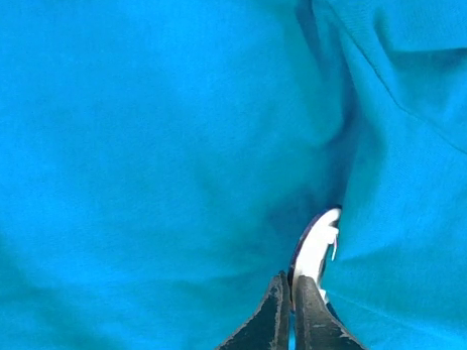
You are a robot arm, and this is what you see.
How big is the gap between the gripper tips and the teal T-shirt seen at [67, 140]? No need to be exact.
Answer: 9 centimeters
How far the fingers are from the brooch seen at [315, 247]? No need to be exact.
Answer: 2 centimeters
